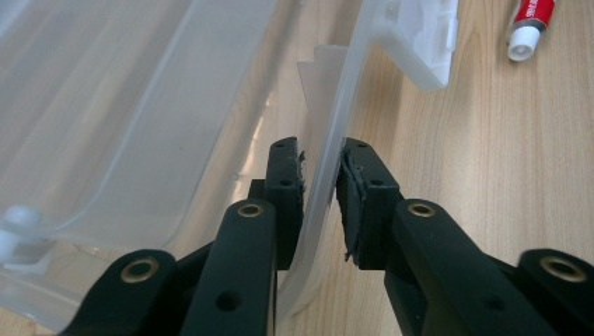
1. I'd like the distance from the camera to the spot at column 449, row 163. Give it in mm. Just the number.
179
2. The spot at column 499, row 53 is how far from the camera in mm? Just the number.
204
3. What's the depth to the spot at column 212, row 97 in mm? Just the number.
225
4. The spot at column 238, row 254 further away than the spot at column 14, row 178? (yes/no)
No.
